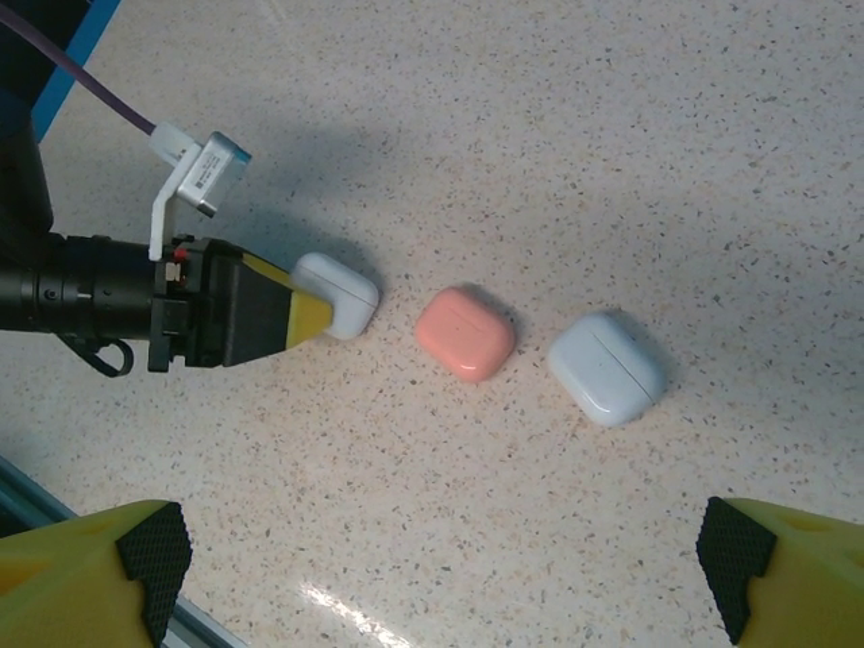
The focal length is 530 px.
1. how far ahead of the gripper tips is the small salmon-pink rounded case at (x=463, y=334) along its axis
21.0 cm
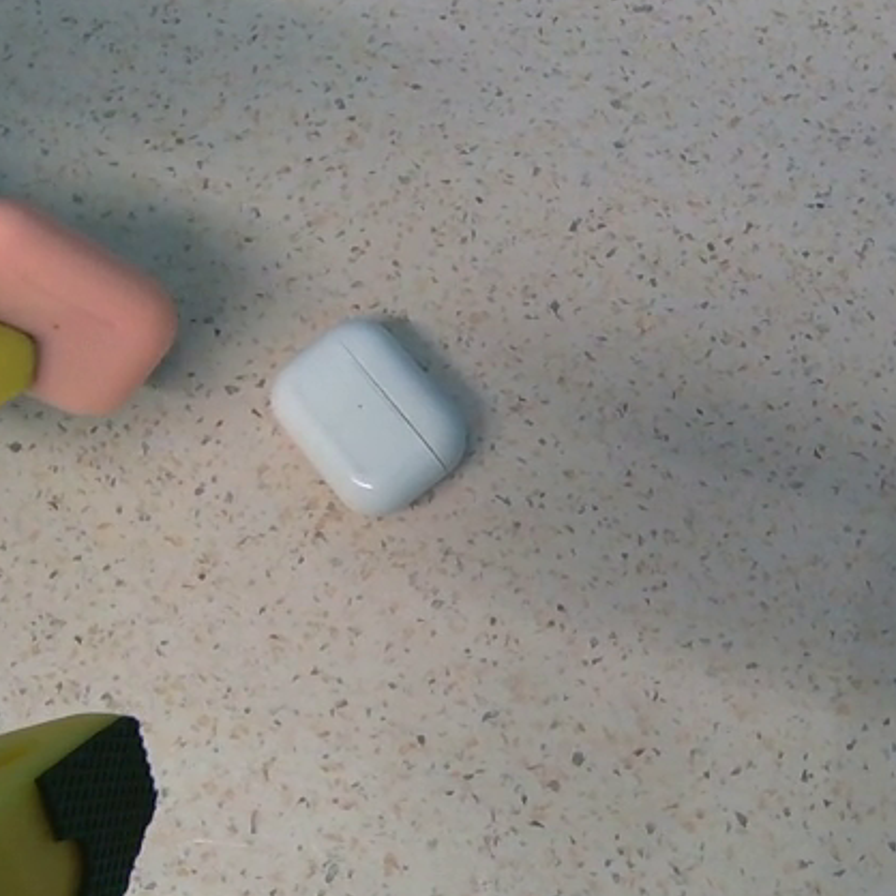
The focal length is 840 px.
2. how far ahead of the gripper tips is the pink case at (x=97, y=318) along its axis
14.5 cm
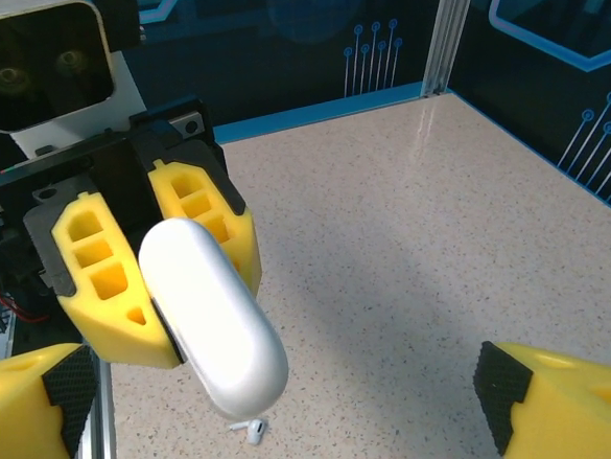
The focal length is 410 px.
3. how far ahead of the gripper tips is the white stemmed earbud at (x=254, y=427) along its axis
18.2 cm
